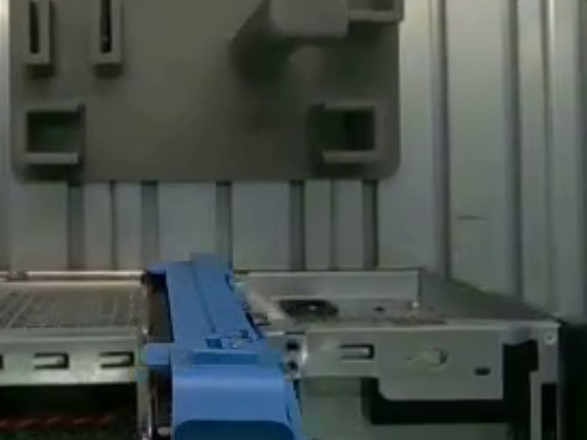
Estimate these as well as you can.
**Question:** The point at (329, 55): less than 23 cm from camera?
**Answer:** no

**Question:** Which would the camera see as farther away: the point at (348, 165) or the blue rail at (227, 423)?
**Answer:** The point at (348, 165) is deeper.

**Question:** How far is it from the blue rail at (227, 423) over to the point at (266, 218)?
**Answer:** Best guess: 34.5 cm.

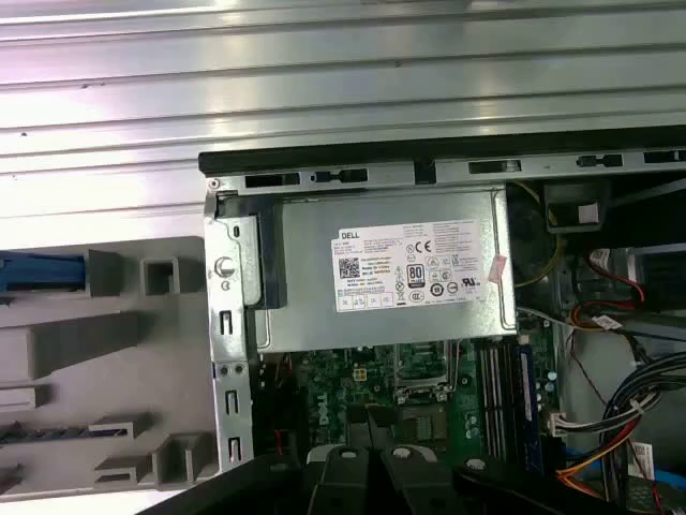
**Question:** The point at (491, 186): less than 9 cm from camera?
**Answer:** no

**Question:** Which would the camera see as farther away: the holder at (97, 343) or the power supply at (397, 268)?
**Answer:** The holder is deeper.

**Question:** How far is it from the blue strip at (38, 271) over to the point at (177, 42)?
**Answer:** Best guess: 23.8 cm.

